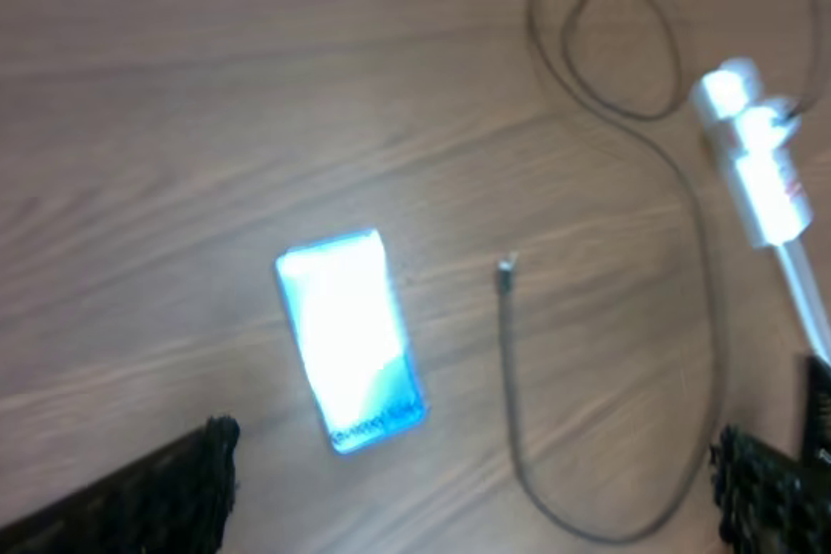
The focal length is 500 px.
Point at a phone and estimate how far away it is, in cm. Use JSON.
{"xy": [333, 271], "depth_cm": 39.1}
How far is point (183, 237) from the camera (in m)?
0.366
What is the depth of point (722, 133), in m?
0.563
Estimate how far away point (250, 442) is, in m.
0.359
